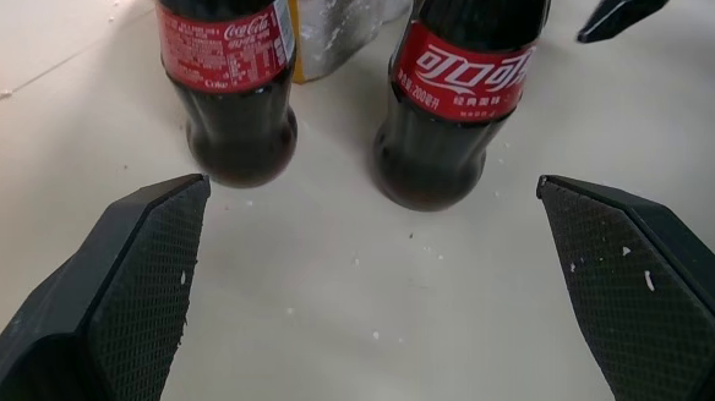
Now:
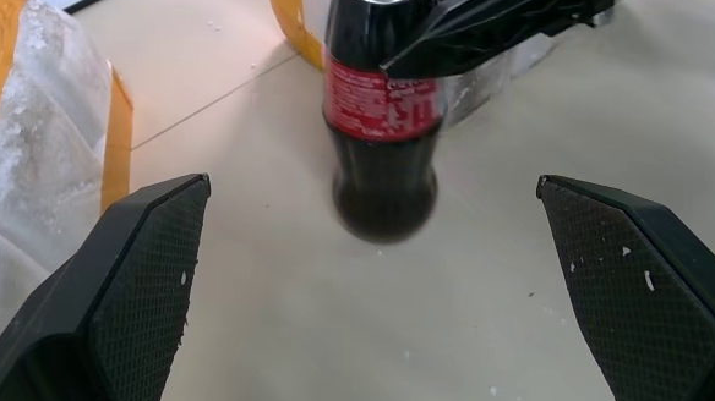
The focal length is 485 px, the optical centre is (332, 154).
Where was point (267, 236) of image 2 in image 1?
hidden
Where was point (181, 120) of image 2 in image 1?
[26, 82]
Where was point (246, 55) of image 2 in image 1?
[101, 7]
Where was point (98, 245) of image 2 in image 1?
on the gripper
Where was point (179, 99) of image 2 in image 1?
[22, 59]
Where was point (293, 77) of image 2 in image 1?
[156, 29]
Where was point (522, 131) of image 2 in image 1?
hidden
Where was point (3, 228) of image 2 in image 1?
out of view
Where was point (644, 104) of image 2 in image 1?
hidden
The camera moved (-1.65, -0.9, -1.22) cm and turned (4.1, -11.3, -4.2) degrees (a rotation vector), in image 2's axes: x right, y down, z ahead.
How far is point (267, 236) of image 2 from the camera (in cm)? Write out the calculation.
In image 1: hidden, so can't triangulate
Depth ≈ 25.9 cm
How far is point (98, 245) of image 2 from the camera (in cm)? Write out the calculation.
In image 1: it moves with the camera, so can't triangulate
Depth ≈ 6.9 cm
